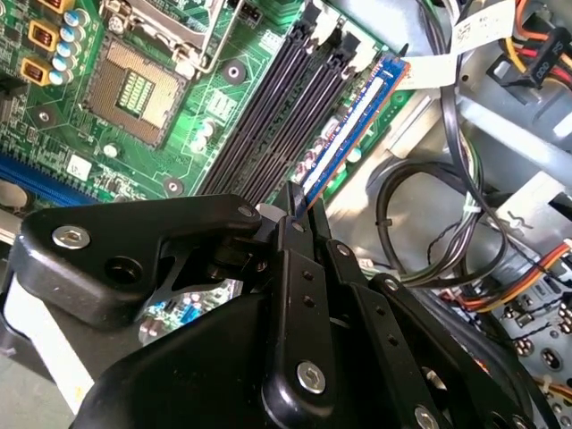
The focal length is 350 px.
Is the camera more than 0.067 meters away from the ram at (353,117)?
Yep
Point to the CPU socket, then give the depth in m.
(135,89), 0.179 meters
